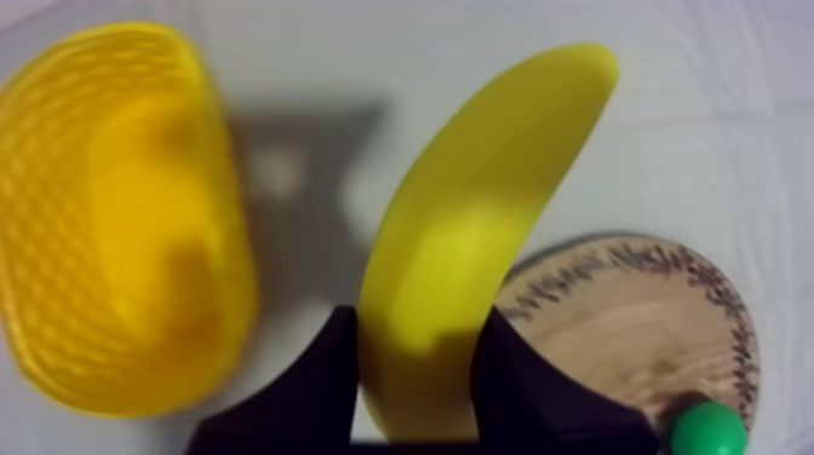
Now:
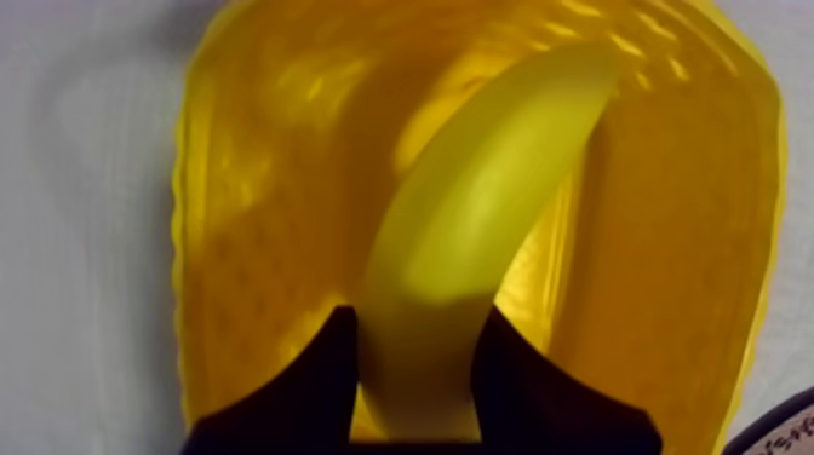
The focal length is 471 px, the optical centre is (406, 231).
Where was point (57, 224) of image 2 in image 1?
out of view
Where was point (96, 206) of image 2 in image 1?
out of view
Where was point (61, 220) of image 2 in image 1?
out of view
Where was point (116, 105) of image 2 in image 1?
out of view
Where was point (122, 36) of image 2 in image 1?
out of view
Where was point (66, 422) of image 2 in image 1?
out of view
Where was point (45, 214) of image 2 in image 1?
out of view
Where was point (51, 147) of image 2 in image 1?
out of view
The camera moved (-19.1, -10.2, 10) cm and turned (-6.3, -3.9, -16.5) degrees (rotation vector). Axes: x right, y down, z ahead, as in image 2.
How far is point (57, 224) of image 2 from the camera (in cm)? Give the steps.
In image 1: out of view, so can't triangulate
Depth by eye ≈ 25.6 cm
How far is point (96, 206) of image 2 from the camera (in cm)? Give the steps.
In image 1: out of view, so can't triangulate
Depth by eye ≈ 25.2 cm
